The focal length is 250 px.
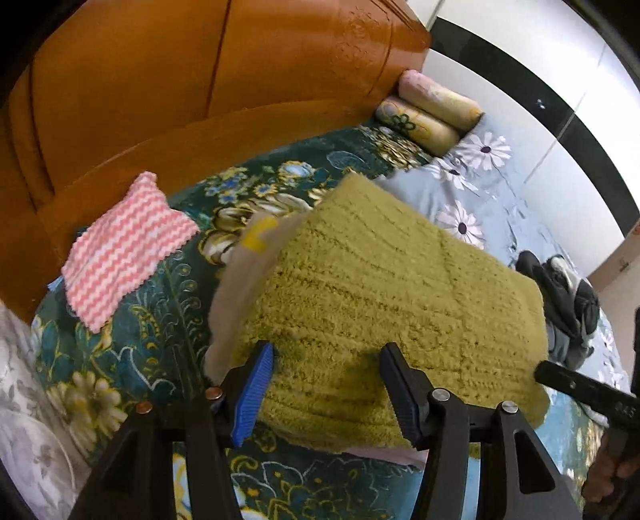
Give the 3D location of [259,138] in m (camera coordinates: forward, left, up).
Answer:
(0.465, 0.142, 0.310)

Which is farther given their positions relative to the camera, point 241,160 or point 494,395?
point 241,160

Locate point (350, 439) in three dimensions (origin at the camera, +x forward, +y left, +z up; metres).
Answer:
(0.107, -0.014, -0.083)

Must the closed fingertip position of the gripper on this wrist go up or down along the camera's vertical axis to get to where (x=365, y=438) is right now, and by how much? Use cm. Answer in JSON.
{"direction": "down", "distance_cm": 4.8}

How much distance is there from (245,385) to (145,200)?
1.061 ft

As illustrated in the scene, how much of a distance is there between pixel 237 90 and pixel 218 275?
1.090 feet

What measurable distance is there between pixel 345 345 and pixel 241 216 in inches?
12.69

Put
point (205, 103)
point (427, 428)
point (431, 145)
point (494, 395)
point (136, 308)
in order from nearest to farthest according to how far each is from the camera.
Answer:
point (427, 428) → point (494, 395) → point (136, 308) → point (205, 103) → point (431, 145)

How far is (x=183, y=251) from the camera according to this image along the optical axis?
30.5 centimetres

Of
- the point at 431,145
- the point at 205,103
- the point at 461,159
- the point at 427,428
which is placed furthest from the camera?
the point at 431,145

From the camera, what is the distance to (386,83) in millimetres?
781

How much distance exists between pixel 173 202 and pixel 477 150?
0.968m

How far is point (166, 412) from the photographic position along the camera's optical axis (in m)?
0.065

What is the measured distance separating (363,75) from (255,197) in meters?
0.627

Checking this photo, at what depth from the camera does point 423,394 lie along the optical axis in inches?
2.95

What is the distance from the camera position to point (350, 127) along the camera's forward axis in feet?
2.548

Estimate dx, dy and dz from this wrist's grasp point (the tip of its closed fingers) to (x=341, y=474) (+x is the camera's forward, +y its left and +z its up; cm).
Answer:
(8.2, -2.1, -18.7)

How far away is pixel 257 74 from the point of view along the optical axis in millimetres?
326

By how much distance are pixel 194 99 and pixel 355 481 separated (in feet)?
1.875

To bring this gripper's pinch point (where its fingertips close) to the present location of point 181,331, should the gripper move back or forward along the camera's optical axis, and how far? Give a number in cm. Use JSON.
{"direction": "forward", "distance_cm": 11.6}

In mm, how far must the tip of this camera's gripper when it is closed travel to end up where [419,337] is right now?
56

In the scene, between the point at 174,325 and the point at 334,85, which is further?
the point at 334,85

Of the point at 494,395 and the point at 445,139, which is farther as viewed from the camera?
the point at 445,139

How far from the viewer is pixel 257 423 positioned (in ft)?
0.738

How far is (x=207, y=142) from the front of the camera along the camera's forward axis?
0.358 metres

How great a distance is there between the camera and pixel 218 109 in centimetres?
32.5

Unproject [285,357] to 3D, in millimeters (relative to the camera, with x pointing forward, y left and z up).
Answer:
(119, 19, -40)
